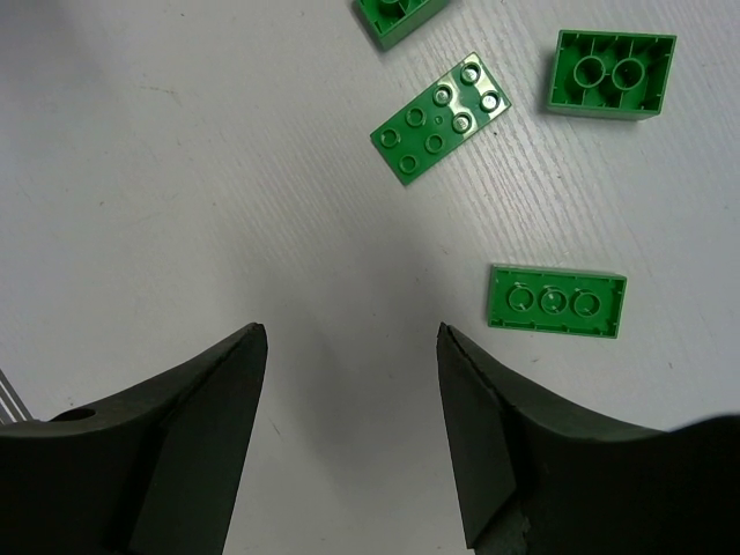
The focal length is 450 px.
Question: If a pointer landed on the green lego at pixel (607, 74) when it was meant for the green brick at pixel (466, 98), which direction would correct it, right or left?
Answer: left

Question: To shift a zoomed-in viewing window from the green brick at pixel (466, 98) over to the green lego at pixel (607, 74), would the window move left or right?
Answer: right

